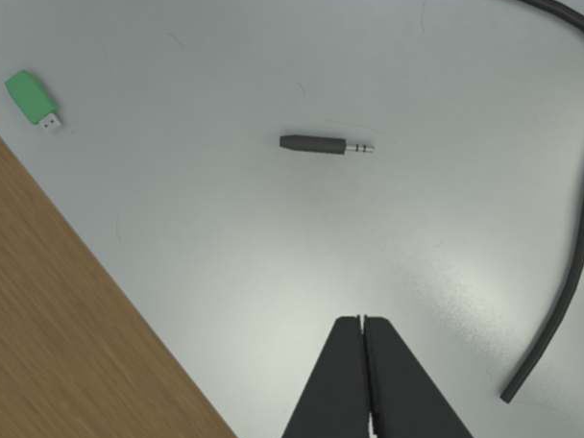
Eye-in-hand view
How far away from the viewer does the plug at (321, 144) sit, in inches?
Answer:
Somewhere near 9.0 inches.
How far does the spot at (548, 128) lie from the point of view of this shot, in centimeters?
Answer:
Close to 23.1 centimeters.
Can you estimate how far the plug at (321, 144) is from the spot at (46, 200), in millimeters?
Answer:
That's roughly 895 millimeters.
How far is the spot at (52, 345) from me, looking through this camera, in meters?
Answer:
Approximately 1.038 meters.
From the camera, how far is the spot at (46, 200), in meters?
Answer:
About 0.979 meters from the camera.
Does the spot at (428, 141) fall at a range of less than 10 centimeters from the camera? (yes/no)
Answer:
no
